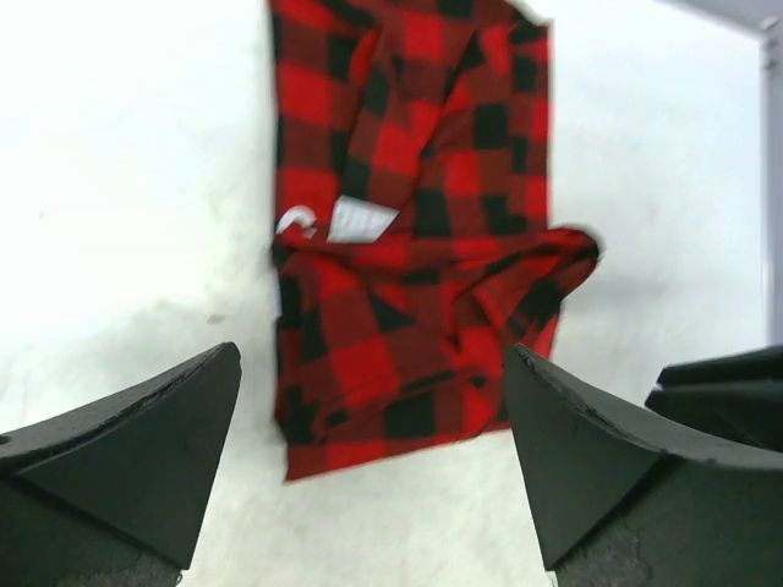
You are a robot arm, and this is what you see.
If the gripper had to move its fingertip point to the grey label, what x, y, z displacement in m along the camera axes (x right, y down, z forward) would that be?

-0.015, -0.078, 0.225

